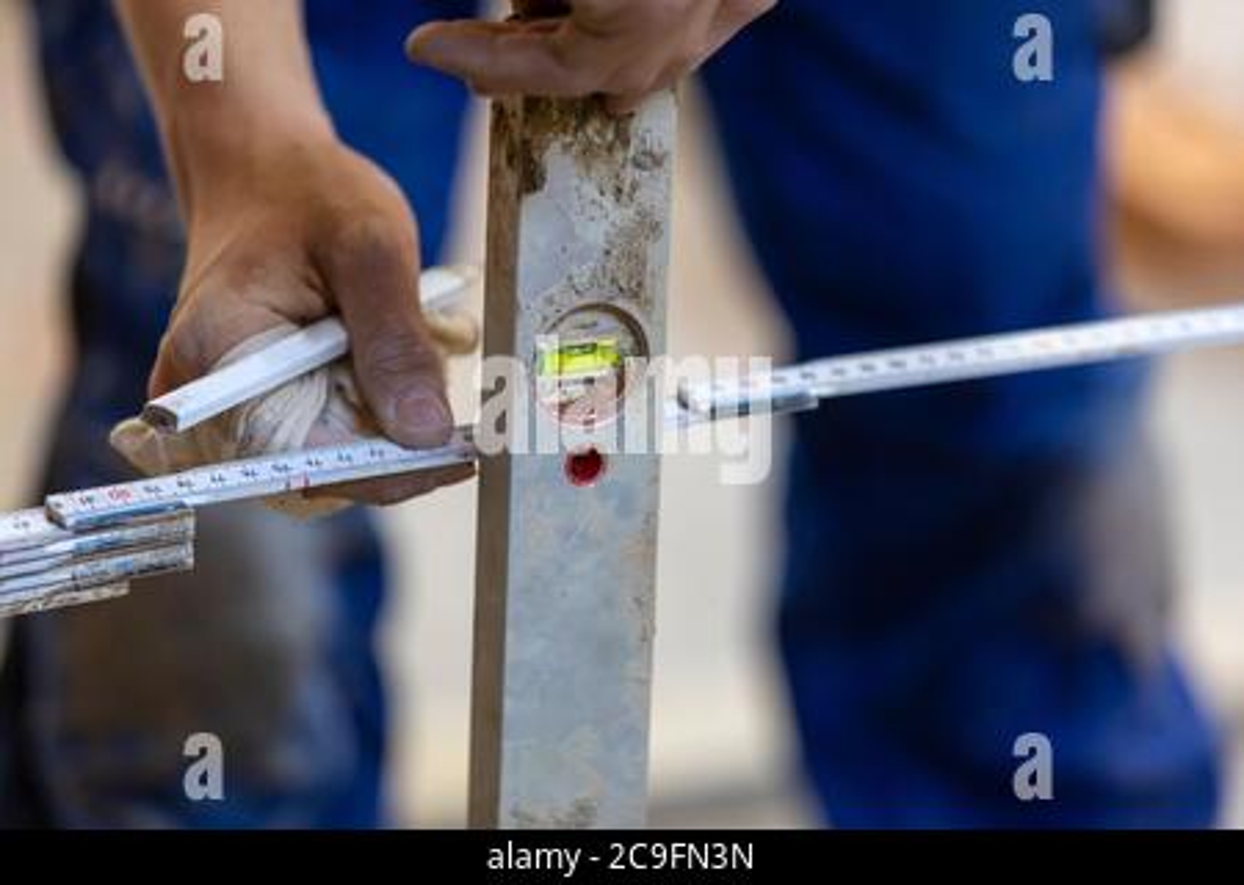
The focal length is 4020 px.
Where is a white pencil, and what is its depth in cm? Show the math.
Position in the image: (286, 360)
Endpoints: (150, 424), (476, 272)
Span in pixels = √((476 − 150)² + (424 − 272)²) = 360 px
Actual span ≈ 12.5 cm
Depth = focal length × actual span / span in pixels = 4020 × 12.5 / 360 = 139.6 cm
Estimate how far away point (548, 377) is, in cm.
139.0
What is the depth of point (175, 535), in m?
1.353
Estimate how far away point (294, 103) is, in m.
1.472
